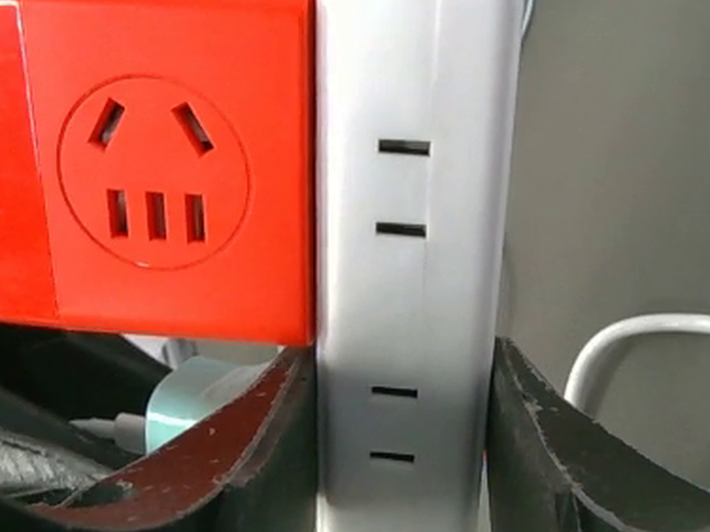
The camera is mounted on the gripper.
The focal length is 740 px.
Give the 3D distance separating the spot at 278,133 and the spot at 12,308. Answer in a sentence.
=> A straight line from the spot at 278,133 to the spot at 12,308 would be 2.2 in long.
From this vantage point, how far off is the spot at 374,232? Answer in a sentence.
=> From where the picture was taken, the spot at 374,232 is about 4.6 in away.
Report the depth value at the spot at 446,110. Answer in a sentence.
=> Along the camera's viewing axis, the spot at 446,110 is 4.3 in out.
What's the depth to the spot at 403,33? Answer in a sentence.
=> Along the camera's viewing axis, the spot at 403,33 is 4.1 in out.
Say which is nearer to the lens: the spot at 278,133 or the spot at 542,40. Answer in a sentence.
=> Looking at the spot at 278,133 and the spot at 542,40, what sits nearer the lens is the spot at 278,133.
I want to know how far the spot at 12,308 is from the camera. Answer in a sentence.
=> The distance between the lens and the spot at 12,308 is 5.2 in.
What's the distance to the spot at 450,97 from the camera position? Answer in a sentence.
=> The z-distance from the camera to the spot at 450,97 is 4.2 in.
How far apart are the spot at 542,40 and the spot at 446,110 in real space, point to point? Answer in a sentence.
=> distance from the spot at 542,40 to the spot at 446,110 is roughly 13.4 in
